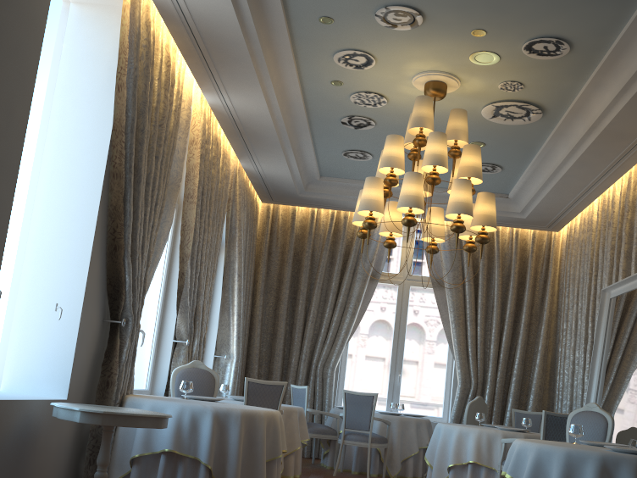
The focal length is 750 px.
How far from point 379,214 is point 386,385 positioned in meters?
12.0

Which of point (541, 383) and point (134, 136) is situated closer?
point (134, 136)

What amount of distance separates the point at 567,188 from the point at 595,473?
5321 millimetres

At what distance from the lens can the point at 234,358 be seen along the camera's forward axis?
36.0 feet

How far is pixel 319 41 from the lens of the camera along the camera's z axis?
23.8ft

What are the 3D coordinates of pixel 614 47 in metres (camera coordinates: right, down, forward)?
(2.58, -1.67, 6.55)

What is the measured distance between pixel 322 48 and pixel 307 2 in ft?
2.84

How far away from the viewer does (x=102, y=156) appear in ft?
20.5

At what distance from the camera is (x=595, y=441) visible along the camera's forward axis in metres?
7.00

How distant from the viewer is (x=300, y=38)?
23.8 feet

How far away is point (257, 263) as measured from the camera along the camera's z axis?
12.5 m

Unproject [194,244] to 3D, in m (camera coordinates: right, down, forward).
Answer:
(-1.43, 0.07, 8.71)

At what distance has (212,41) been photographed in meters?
6.95

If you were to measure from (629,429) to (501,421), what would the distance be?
4.73 metres

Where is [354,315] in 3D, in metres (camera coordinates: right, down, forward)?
(0.58, 1.24, 12.09)

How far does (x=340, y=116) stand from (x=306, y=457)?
5583mm

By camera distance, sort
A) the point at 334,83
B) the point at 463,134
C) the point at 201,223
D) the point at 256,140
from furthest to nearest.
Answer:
the point at 256,140 → the point at 201,223 → the point at 334,83 → the point at 463,134

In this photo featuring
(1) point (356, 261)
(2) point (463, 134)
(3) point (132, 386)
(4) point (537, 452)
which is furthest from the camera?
(1) point (356, 261)

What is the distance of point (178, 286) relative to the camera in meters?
8.69

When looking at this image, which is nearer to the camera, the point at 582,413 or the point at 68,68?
the point at 68,68

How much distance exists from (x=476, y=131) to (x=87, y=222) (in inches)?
193

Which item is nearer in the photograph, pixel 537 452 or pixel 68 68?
pixel 537 452

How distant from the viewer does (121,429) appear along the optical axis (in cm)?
619
